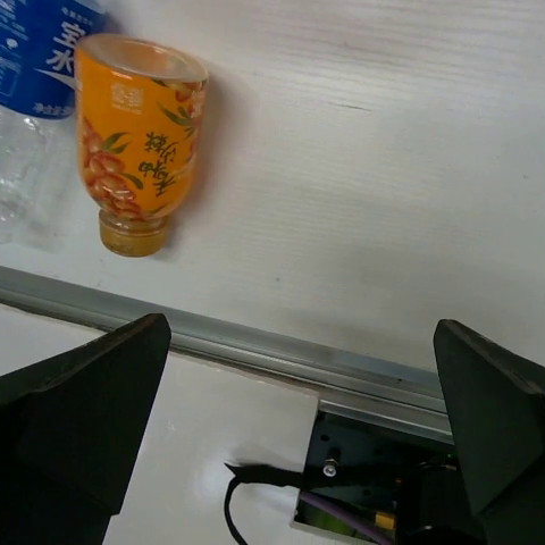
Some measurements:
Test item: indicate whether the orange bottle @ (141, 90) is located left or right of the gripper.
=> left
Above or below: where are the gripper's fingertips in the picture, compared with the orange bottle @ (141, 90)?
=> below
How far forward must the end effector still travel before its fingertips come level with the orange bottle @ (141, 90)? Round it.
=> around 4 inches
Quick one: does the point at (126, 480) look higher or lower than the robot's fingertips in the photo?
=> lower
